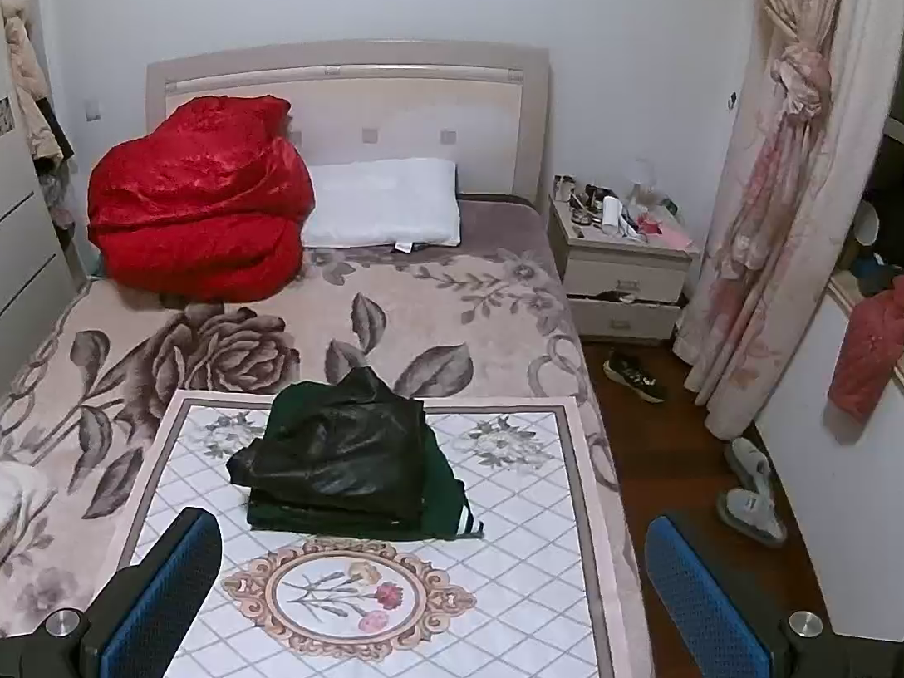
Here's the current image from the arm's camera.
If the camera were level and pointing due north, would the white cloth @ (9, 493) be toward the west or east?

west

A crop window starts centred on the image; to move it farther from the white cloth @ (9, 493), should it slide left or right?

right

